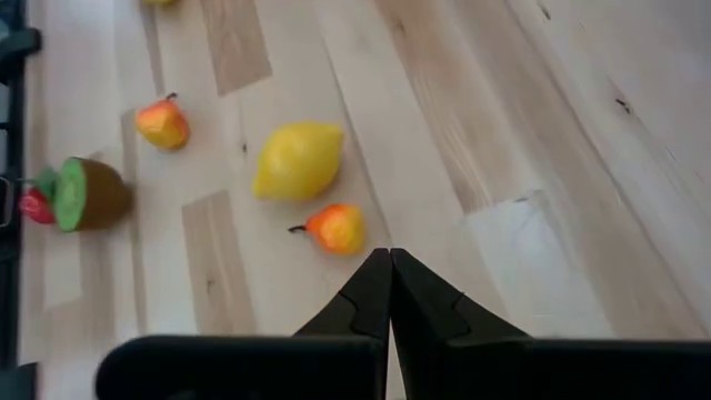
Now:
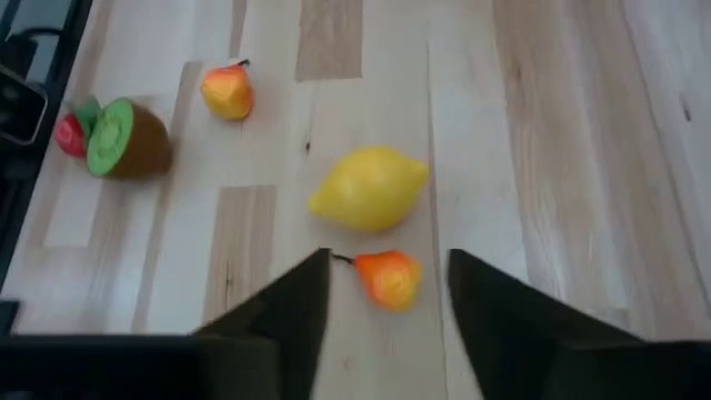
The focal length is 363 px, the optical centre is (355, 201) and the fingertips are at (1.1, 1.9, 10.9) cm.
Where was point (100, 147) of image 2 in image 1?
[65, 205]
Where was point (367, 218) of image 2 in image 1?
[300, 184]
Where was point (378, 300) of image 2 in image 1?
[332, 249]
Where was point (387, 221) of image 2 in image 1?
[321, 182]
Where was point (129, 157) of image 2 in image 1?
[91, 204]
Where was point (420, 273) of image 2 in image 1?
[359, 213]
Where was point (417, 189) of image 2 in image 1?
[339, 147]
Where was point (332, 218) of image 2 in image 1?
[274, 195]
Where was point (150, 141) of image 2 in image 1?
[106, 187]
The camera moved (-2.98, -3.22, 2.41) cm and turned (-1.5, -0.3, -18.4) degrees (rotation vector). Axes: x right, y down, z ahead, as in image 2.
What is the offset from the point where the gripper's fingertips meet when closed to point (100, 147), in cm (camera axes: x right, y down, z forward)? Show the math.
Match in image 1: (65, 205)
Lens distortion: small
Without the rotation = (65, 205) rotated by (1.5, 0.3, 18.4) degrees = (82, 104)
Parallax in y = 104 − 147 = -43 px
Pixels from centre = 104 − 201 = -97 px
Depth = (focal length × move down − pixels from centre × move ahead) / parallax = (363 × (-3.22) − (-97) × 2.41) / (-43) = (-1168.86 − (-233.77)) / (-43) = -935.09 / (-43) = 21.7 cm
Right of the camera ≈ -15.4 cm
Down from the camera ≈ -3.3 cm
From the fingertips = (right, down, depth) − fingertips = (-15.4, -3.3, 21.7) − (1.1, 1.9, 10.9) = (-16.5, -5.2, 10.8) cm
Is that point where the fingertips would close? no
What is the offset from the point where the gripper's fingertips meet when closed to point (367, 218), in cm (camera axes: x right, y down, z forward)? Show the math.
Match in image 1: (300, 184)
Lens distortion: small
Without the rotation = (300, 184) rotated by (1.5, 0.3, 18.4) degrees = (311, 158)
Parallax in y = 158 − 218 = -60 px
Pixels from centre = 158 − 201 = -43 px
Depth = (focal length × move down − pixels from centre × move ahead) / parallax = (363 × (-3.22) − (-43) × 2.41) / (-60) = (-1168.86 − (-103.63)) / (-60) = -1065.23 / (-60) = 17.8 cm
Right of the camera = (x − centre x) × depth / focal length = (367 − 355) × 17.8 / 363 = 0.6 cm
Down from the camera = (y − centre y) × depth / focal length = (218 − 201) × 17.8 / 363 = 0.8 cm
From the fingertips = (right, down, depth) − fingertips = (0.6, 0.8, 17.8) − (1.1, 1.9, 10.9) = (-0.5, -1.1, 6.9) cm
Is that point where the fingertips would close? no
